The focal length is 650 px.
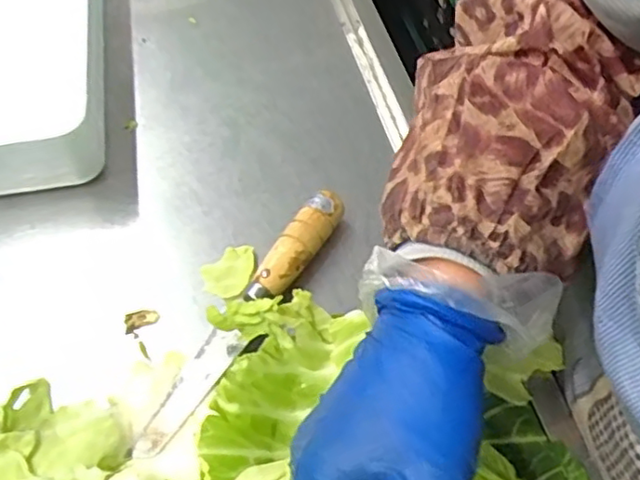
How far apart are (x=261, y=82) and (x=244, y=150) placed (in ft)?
0.228

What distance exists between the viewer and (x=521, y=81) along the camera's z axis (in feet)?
0.949

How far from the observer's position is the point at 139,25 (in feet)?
1.865

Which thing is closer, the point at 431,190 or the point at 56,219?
the point at 431,190

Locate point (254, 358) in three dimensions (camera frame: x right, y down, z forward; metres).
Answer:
(-0.036, 0.065, 0.353)

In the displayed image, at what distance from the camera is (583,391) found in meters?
0.331

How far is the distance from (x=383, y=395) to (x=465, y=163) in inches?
3.98

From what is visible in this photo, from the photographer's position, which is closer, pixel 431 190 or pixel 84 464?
pixel 431 190

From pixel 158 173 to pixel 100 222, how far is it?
0.175ft

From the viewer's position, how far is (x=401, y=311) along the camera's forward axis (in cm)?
24.8

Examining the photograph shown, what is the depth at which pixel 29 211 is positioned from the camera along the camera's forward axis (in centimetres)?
45.3

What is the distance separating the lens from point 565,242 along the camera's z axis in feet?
0.918

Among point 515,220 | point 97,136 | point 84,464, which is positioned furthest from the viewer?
point 97,136

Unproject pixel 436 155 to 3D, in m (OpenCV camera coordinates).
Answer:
(0.050, -0.036, 0.276)

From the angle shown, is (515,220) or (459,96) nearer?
(515,220)

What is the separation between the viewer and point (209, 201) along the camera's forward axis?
17.90 inches

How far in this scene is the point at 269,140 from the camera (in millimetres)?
486

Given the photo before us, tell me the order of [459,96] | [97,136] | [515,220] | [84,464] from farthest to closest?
[97,136]
[84,464]
[459,96]
[515,220]

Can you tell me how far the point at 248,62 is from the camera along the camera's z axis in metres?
0.528

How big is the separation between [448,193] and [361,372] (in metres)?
0.082

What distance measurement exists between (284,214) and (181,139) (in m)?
0.103

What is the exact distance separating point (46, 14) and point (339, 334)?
0.600 m

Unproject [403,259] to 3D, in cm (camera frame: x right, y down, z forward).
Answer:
(3.4, 0.8, 26.7)
